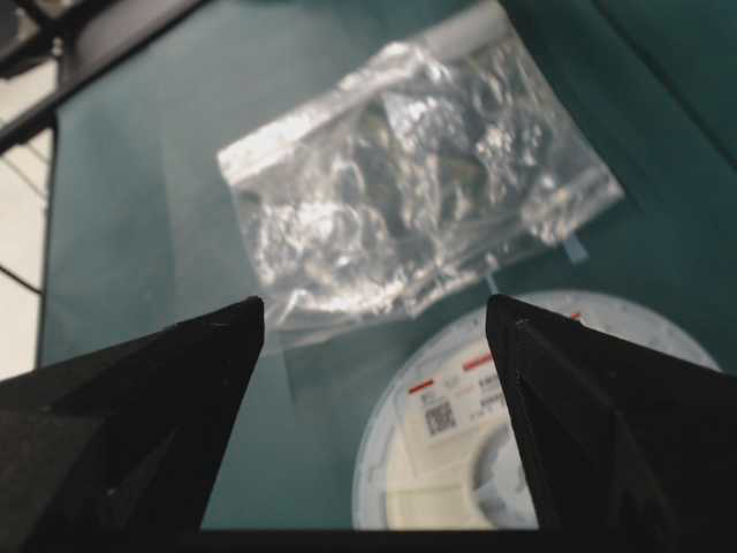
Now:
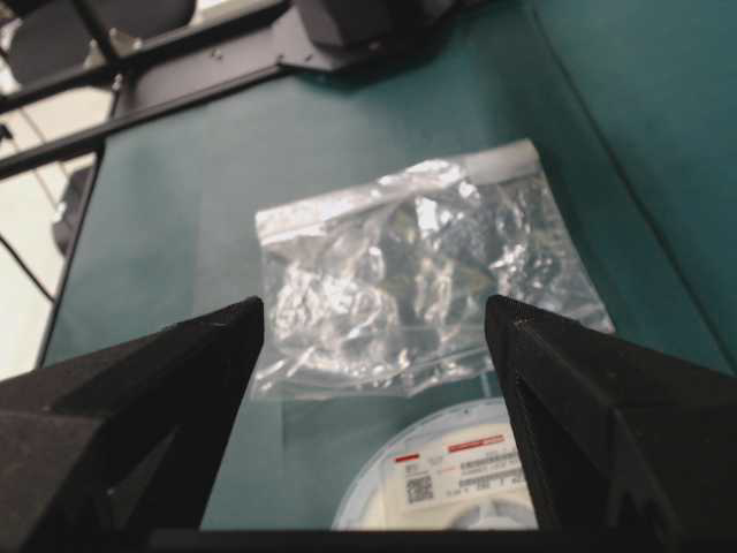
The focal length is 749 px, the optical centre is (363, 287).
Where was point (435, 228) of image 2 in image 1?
[409, 123]
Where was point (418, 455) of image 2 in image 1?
[432, 381]
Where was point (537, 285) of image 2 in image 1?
[529, 161]
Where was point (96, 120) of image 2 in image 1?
[45, 90]
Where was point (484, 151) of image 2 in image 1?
[445, 22]
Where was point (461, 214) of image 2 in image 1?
[433, 101]
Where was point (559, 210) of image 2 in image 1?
[539, 69]
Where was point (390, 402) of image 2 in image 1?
[394, 327]
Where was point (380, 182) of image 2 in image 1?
[341, 86]
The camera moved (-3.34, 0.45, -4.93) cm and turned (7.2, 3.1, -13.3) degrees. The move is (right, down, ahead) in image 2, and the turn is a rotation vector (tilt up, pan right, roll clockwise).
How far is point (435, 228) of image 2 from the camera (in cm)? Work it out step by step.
Match in image 1: (409, 123)
Lens distortion: small
Corrected for the turn = (409, 123) rotated by (-7.2, -3.1, 13.3) degrees = (393, 229)
Disparity in x = 393 - 435 = -42 px
Pixels from centre = 393 - 363 = 30 px
Depth = (focal length × move right - pixels from centre × move ahead) / disparity = (749 × (-3.34) - 30 × (-4.93)) / (-42) = (-2501.66 - (-147.9)) / (-42) = -2353.76 / (-42) = 56.0 cm
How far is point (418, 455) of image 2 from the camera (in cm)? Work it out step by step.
Match in image 1: (432, 381)
Lens distortion: small
Corrected for the turn = (432, 381) rotated by (-7.2, -3.1, 13.3) degrees = (358, 487)
Disparity in x = 358 - 418 = -60 px
Pixels from centre = 358 - 363 = -5 px
Depth = (focal length × move right - pixels from centre × move ahead) / disparity = (749 × (-3.34) - (-5) × (-4.93)) / (-60) = (-2501.66 - 24.65) / (-60) = -2526.31 / (-60) = 42.1 cm
